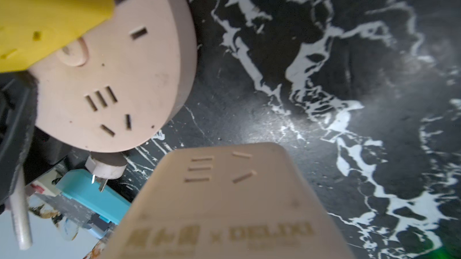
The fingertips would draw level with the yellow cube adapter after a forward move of 7mm.
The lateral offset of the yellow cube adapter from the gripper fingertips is 62mm to the left.
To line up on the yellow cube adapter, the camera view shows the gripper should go up.
